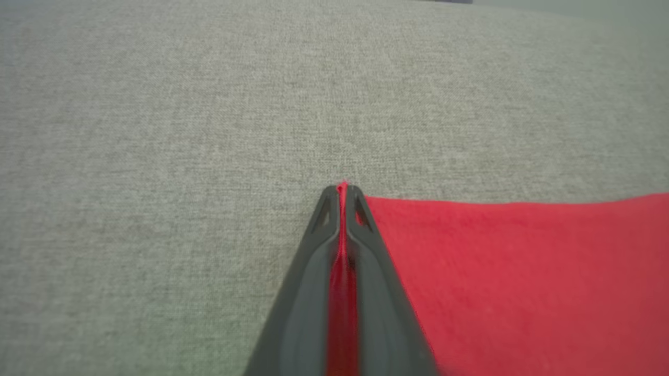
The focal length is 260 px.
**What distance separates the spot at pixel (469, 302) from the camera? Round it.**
Roughly 3 in

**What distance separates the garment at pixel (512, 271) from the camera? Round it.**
Roughly 3 in

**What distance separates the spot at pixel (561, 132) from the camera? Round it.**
Roughly 5 in

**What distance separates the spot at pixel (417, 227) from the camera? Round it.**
Roughly 4 in

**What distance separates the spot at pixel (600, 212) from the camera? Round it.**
Roughly 4 in

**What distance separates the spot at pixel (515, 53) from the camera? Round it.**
Roughly 6 in

